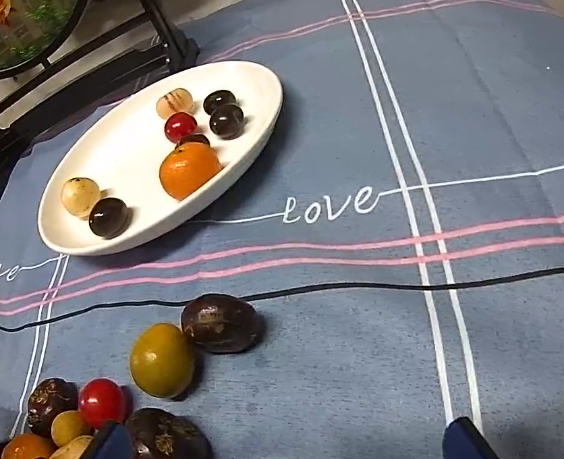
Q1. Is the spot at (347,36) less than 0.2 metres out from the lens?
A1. No.

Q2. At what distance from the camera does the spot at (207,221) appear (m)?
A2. 0.307 metres.

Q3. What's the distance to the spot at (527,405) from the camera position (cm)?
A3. 14.9 centimetres.

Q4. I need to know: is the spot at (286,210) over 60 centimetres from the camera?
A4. No.

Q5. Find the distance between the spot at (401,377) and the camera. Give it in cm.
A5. 18.3 centimetres.

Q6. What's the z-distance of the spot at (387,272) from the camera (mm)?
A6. 224 millimetres.

